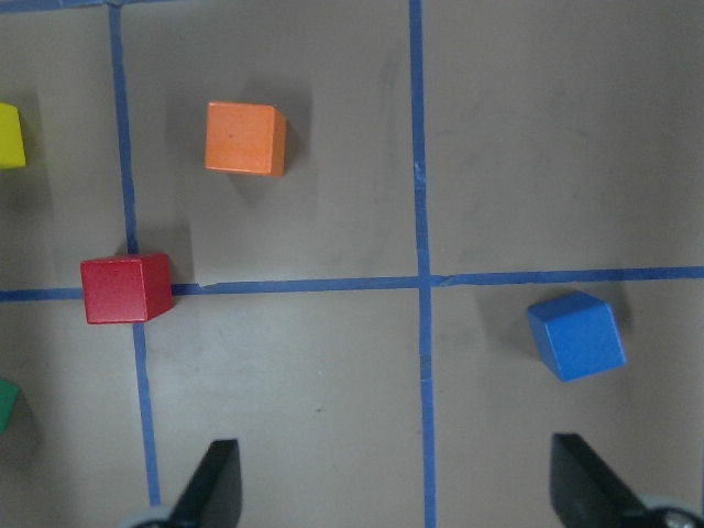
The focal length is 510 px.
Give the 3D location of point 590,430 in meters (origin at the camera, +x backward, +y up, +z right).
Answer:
(-0.433, -0.141, 0.200)

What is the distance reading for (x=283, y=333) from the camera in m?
0.43

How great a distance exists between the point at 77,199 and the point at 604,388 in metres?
0.47

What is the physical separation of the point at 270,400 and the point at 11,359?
232 mm

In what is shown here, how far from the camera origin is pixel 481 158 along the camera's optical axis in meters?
0.41

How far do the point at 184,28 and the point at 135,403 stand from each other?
1.043 feet

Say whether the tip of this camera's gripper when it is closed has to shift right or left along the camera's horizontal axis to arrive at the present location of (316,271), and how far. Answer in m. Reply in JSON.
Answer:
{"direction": "left", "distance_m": 0.043}

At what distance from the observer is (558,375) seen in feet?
1.26

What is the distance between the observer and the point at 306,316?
0.43m

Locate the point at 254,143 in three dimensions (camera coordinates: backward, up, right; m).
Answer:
(-0.368, 0.087, -0.072)

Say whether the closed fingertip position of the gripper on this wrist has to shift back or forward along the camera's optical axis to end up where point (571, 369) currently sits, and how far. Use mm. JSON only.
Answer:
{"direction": "forward", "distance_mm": 216}

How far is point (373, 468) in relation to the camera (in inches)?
17.52

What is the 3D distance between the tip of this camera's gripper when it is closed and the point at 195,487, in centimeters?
6.4

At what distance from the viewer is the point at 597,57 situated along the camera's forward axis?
397 mm

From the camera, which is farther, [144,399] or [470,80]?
[144,399]

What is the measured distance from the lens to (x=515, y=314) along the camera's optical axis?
0.42 m

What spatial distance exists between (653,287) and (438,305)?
0.575 ft

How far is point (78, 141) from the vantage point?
423 mm

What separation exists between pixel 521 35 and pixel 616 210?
0.16m

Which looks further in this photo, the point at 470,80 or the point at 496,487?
the point at 496,487

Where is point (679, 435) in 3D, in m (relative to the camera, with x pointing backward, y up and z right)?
(-0.430, -0.145, 0.274)

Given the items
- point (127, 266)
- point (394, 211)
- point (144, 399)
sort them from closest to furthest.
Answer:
point (127, 266) < point (394, 211) < point (144, 399)

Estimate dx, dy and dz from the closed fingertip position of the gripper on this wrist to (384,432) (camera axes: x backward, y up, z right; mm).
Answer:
(-281, -88, 14)

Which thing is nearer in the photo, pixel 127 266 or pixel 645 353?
pixel 127 266

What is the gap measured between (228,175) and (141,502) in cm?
30.3

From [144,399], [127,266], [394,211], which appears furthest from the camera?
[144,399]

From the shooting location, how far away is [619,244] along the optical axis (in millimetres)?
413
